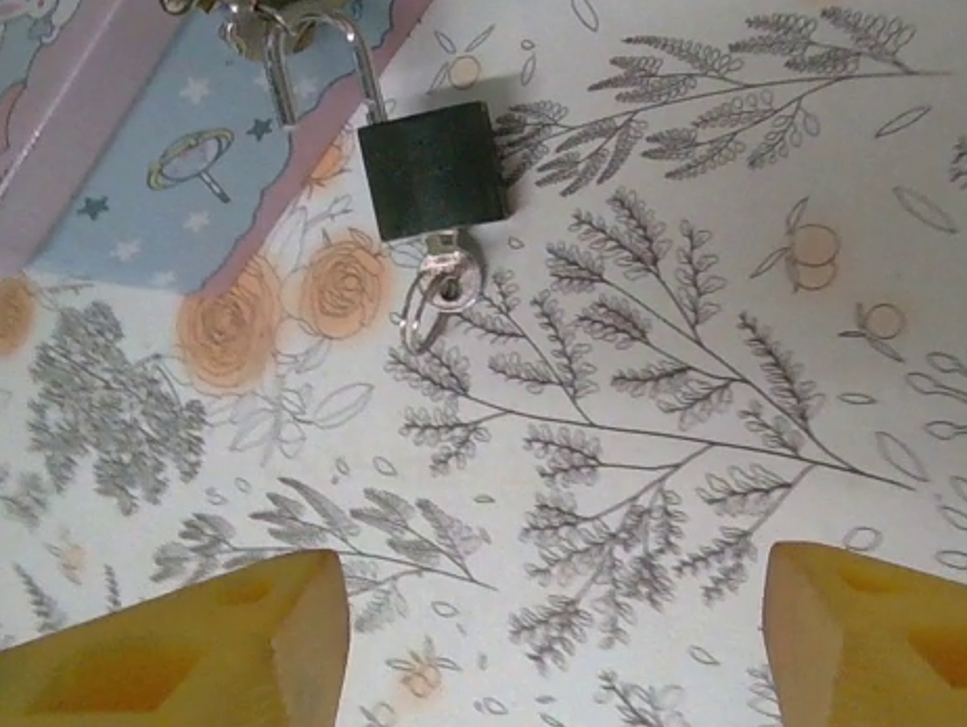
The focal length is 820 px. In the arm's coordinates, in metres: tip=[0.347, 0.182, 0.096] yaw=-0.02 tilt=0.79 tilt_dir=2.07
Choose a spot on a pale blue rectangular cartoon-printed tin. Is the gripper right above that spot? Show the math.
Pale blue rectangular cartoon-printed tin: at (68, 130)
Where the gripper would land: (735, 533)
Error right in the image ≈ -0.115 m
Error up in the image ≈ 0.083 m
Image right, in the arm's axes = (cos(yaw), sin(yaw)) = (cos(-0.02), sin(-0.02)) = (1.000, -0.020)
Image up, in the arm's axes = (-sin(yaw), cos(yaw)) = (0.020, 1.000)
Move = error right × image right + error up × image up = -0.115 × (1.000, -0.020) + 0.083 × (0.020, 1.000) = (-0.113, 0.085) m
New position = tip + move = (0.347, 0.182) + (-0.113, 0.085) = (0.234, 0.267) m
Distance to move = √((-0.113)² + 0.085²) = 0.141 m
Lined up (within 0.02 m)? 0.141 ≥ 0.02, so no
